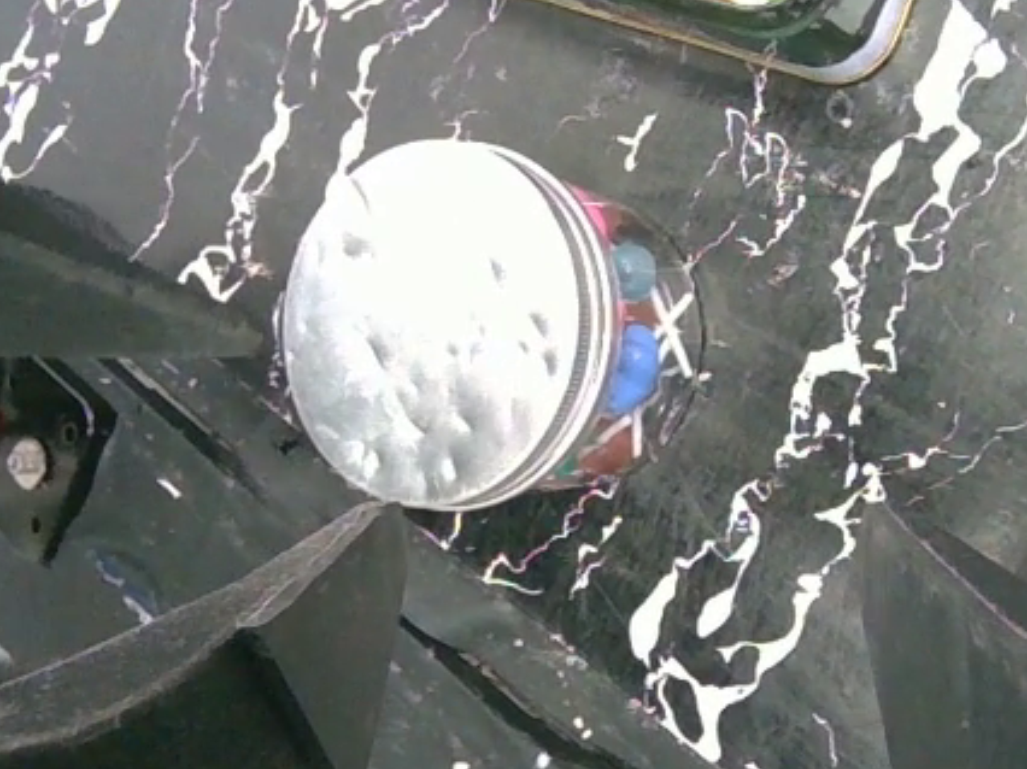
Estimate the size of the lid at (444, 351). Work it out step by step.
Physical size ≈ 7.9 cm
Edge pixels: (436, 504), (457, 143)
Size in pixels = √((457 - 436)² + (504 - 143)²) = 362 px
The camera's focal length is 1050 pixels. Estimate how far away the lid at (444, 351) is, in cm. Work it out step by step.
Distance = focal length × physical size / size in pixels = 1050 × 7.9 / 362 = 22.9 cm
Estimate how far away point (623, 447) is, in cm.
26.3
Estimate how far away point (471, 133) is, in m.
0.308
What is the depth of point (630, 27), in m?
0.284
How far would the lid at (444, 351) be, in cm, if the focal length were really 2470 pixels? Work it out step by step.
Distance = focal length × physical size / size in pixels = 2470 × 7.9 / 362 = 53.9 cm
